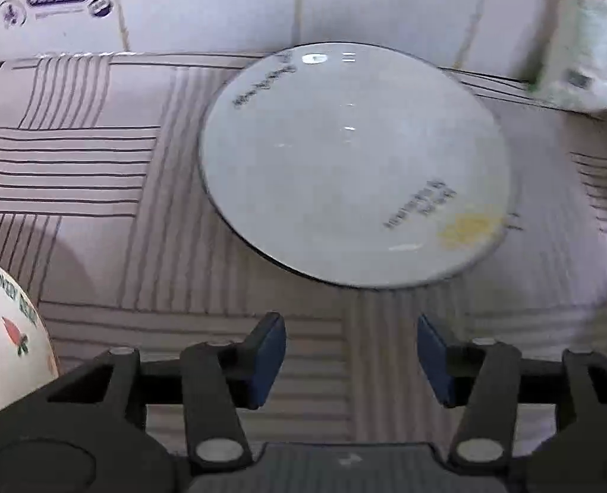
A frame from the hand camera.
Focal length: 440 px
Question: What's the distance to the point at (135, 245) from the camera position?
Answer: I'd estimate 0.25 m.

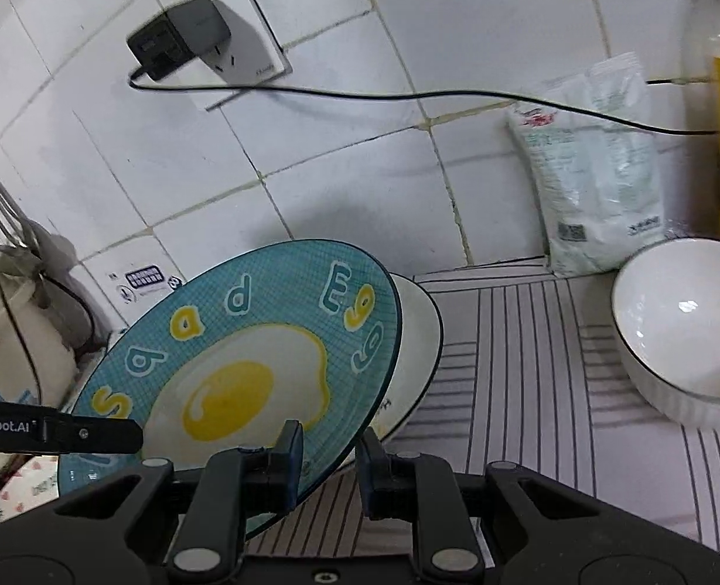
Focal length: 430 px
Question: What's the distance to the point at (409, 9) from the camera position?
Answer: I'd estimate 0.25 m.

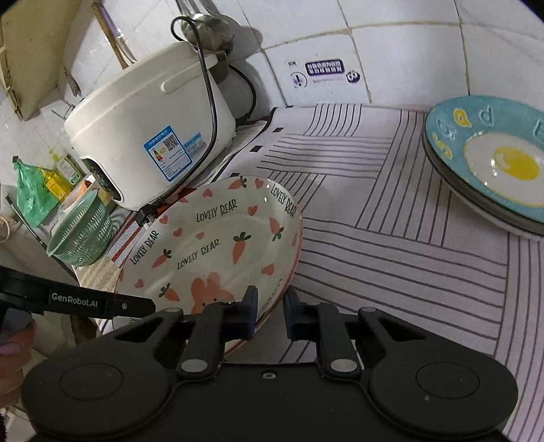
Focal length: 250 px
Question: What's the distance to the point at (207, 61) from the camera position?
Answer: I'd estimate 0.30 m.

